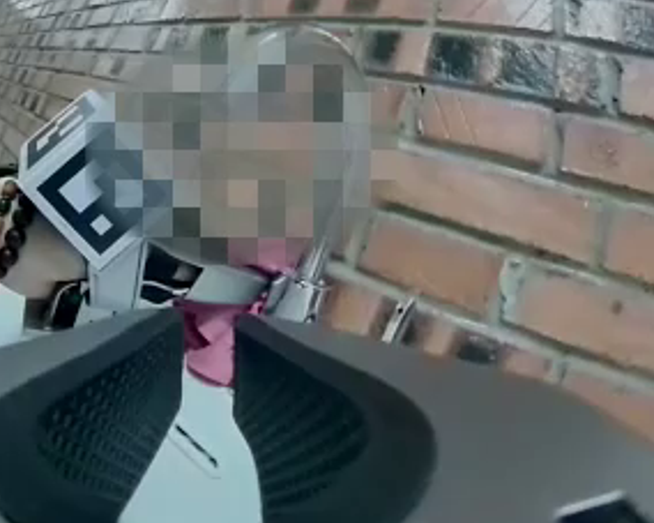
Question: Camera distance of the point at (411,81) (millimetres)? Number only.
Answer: 312

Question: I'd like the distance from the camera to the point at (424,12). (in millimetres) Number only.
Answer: 304

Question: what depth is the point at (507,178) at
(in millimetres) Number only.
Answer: 289

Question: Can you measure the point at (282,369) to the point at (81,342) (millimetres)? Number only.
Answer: 52

